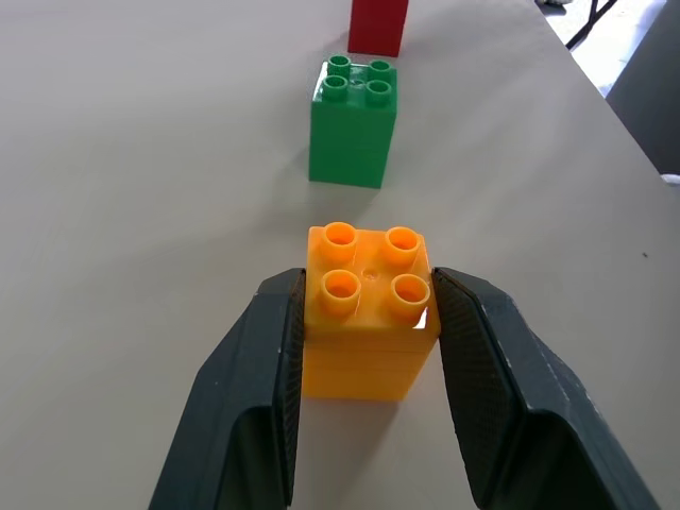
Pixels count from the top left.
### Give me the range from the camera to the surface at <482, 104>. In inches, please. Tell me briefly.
The camera is 8.6 in from the surface at <482, 104>.

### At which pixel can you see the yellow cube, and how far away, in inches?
<369, 308>, 3.7 in

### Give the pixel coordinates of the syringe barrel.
I don't see the syringe barrel anywhere in the frame.

